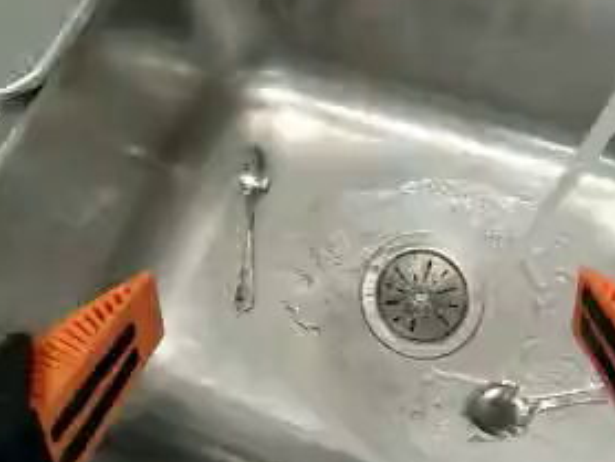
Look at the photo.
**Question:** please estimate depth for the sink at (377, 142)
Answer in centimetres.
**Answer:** Roughly 52.6 centimetres.

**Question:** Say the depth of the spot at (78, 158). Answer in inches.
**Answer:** Roughly 15.5 inches.

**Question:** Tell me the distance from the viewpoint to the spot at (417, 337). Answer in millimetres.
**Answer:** Roughly 485 millimetres.

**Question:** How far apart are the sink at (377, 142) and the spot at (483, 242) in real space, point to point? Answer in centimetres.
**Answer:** Roughly 14.3 centimetres.

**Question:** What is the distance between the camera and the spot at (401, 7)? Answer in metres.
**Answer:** Roughly 0.413 metres.

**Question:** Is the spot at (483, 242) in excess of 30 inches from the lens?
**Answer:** No.

